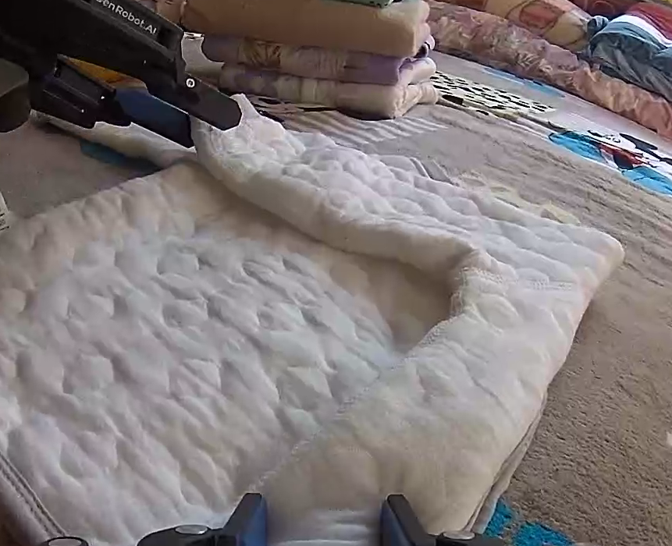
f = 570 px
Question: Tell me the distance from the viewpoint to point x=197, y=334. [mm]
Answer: 211 mm or so.

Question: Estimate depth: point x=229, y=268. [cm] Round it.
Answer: 25 cm, roughly.

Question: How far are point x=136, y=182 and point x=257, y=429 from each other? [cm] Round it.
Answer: Looks like 17 cm.

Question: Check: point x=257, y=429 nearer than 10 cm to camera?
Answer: nope

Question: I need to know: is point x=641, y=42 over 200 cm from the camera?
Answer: nope

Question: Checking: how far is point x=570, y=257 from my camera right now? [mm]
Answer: Looks like 281 mm.

